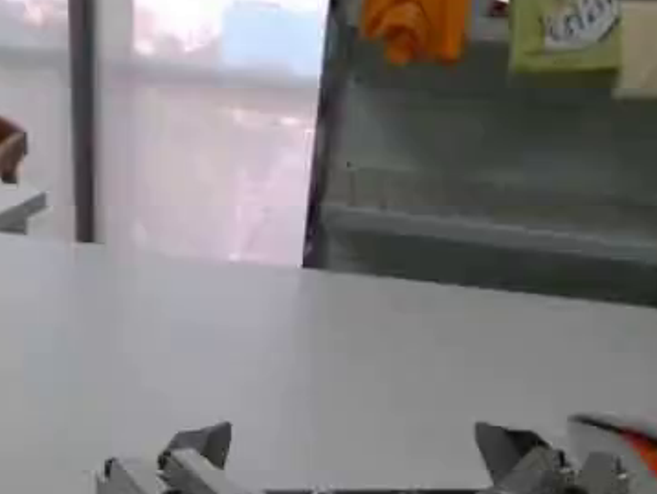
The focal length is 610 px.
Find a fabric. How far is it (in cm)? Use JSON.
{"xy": [417, 2], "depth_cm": 102.3}
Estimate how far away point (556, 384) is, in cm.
45.8
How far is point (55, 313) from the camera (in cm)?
47.9
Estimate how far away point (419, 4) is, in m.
1.02
